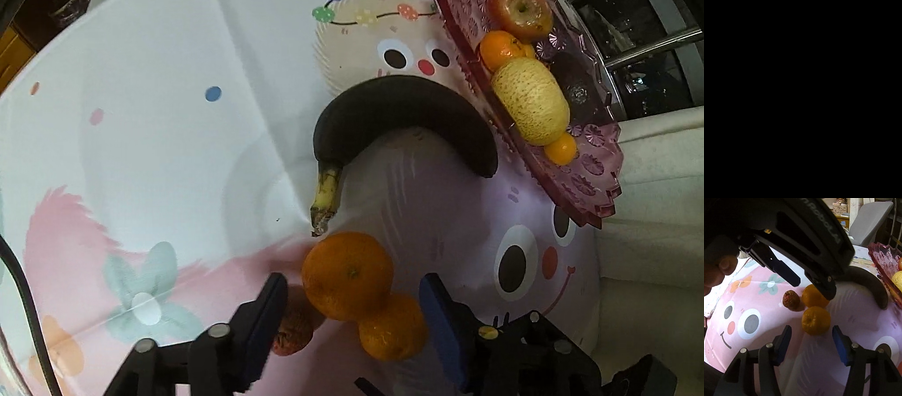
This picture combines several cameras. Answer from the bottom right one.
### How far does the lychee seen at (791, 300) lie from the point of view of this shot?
approximately 15.2 cm

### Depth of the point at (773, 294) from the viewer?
approximately 19.7 cm

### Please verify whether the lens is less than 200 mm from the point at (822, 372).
yes

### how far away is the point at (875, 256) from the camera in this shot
approximately 14.8 cm

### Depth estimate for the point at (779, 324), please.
approximately 15.3 cm

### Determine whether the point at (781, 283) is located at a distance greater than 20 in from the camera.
no

